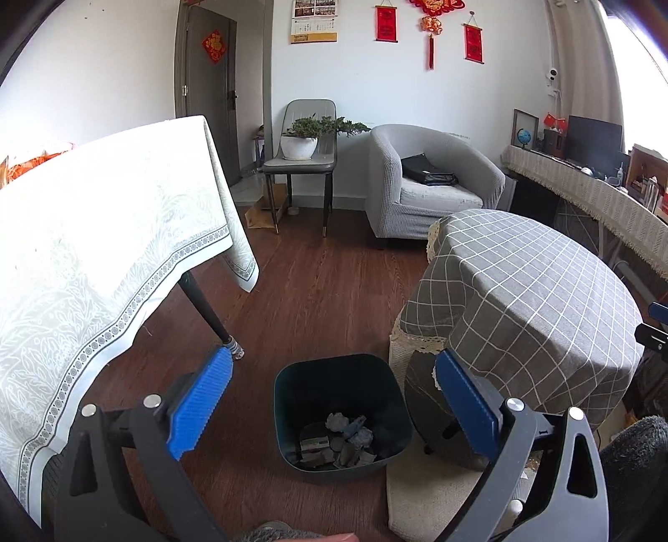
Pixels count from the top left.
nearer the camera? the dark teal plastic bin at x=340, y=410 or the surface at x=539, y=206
The dark teal plastic bin at x=340, y=410
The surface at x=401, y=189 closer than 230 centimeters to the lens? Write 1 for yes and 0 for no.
1
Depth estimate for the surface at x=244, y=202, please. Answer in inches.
79.9 inches
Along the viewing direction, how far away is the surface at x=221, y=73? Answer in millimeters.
1795 millimeters
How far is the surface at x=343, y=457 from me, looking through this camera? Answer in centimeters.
51.8 centimeters
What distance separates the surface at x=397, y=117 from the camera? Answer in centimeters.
145.3 centimeters
